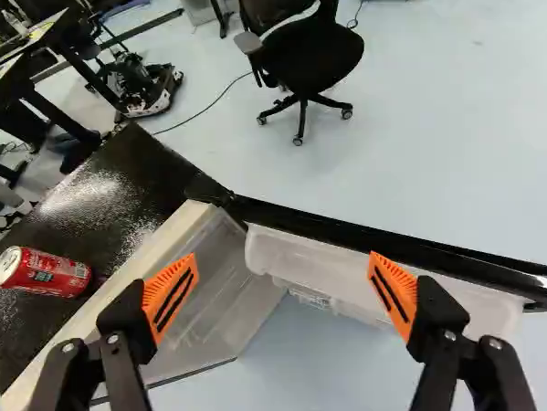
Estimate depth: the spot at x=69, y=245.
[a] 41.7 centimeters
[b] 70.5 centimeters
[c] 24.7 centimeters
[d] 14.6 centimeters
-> [a] 41.7 centimeters
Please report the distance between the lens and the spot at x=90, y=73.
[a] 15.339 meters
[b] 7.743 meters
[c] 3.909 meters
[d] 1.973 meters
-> [d] 1.973 meters
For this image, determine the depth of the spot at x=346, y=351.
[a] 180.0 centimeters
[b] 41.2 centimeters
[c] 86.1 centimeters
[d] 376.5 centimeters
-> [c] 86.1 centimeters
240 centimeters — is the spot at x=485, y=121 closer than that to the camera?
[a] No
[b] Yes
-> [b] Yes
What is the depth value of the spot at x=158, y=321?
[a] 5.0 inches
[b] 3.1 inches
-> [a] 5.0 inches
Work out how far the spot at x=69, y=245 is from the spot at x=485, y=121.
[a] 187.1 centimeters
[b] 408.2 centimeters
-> [a] 187.1 centimeters
